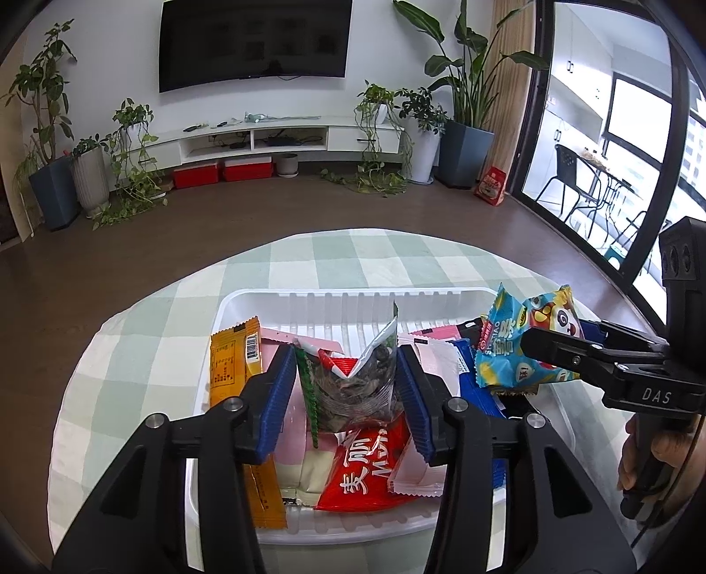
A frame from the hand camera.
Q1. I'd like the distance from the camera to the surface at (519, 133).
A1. 1677 millimetres.

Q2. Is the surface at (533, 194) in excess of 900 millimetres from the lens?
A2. Yep.

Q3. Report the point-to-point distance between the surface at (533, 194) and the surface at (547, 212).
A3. 312 millimetres.

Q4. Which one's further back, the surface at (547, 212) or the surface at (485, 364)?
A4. The surface at (547, 212).

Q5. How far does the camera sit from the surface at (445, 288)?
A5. 252 millimetres.

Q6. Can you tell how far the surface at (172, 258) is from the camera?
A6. 1035 millimetres.

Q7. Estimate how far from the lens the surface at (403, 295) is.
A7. 243 millimetres.

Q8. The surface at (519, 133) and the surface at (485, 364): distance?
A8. 2398 millimetres.

